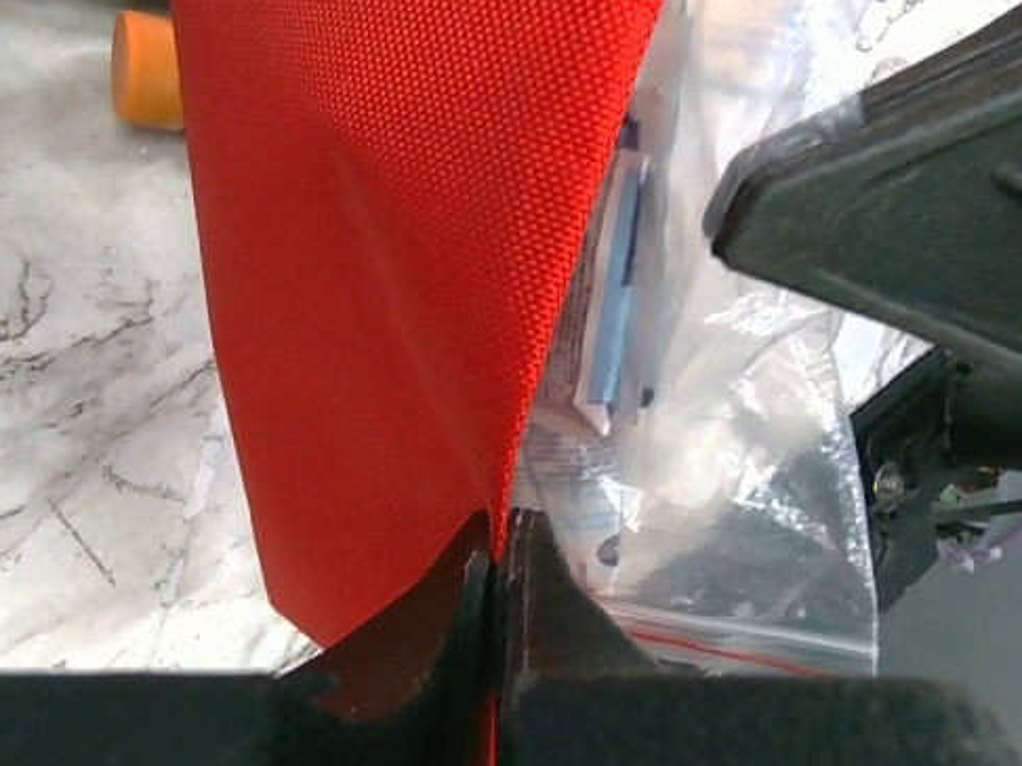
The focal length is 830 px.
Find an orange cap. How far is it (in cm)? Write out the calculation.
Location: (146, 83)
Opposite edges: (147, 13), (147, 125)
Apparent size = 125 - 13 = 112 px
Actual size: about 2.8 cm
Depth = focal length * actual size / apparent size = 830 * 2.8 / 112 = 20.8 cm
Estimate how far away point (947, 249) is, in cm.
11.0
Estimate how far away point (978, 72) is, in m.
0.105
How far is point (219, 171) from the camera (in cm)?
15.3
